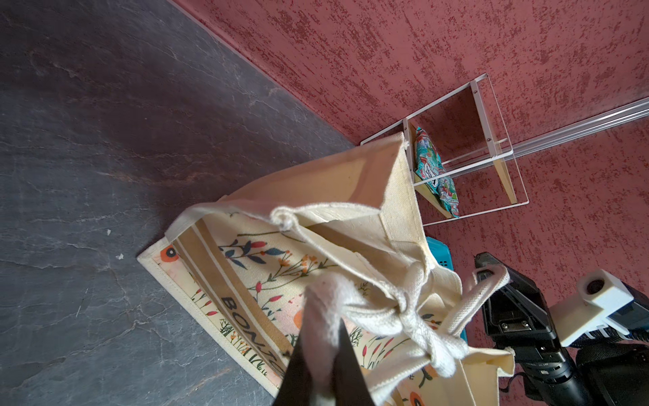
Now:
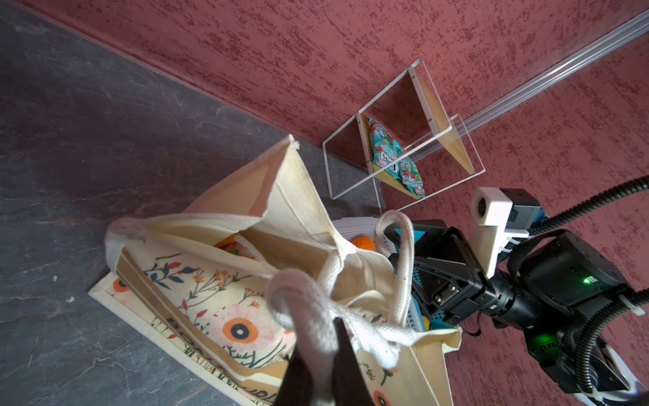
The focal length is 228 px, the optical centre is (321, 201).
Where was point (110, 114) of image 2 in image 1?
[174, 76]
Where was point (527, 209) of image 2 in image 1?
moved
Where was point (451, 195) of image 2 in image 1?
[482, 220]
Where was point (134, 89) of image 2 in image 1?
[198, 54]
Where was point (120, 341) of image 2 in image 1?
[159, 308]
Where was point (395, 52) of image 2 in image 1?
[463, 63]
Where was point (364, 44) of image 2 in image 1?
[433, 48]
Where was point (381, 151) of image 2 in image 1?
[425, 163]
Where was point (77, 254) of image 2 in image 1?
[131, 212]
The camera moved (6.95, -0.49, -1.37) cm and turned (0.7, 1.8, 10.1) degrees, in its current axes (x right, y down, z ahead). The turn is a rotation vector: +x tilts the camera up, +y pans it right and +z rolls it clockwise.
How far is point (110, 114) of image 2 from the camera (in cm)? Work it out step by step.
Match in image 1: (174, 76)
Lens distortion: small, but non-square pixels can throw off triangulation
Depth by eye ≈ 36.6 cm
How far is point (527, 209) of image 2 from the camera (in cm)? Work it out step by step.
Match in image 1: it moved, so can't triangulate
Depth by eye ≈ 21.2 cm
